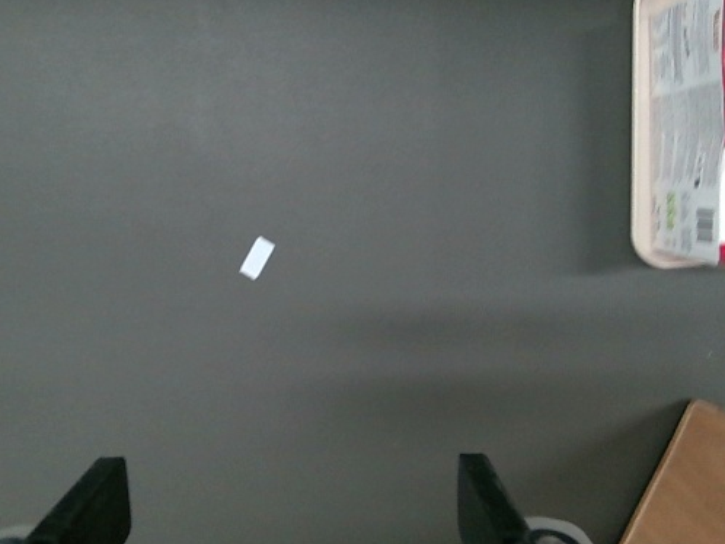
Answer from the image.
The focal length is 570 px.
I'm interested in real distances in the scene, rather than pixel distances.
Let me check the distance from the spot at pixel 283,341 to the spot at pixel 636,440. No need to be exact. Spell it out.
thirty-seven centimetres

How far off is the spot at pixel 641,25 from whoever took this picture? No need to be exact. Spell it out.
fifty-two centimetres

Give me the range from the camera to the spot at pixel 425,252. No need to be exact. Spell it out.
fifty-four centimetres

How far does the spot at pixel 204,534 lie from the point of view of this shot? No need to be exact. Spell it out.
fifty-seven centimetres

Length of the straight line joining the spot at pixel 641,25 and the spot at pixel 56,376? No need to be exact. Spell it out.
sixty-four centimetres

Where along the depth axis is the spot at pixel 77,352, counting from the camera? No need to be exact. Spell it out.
fifty-four centimetres

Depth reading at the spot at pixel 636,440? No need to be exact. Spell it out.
fifty-eight centimetres

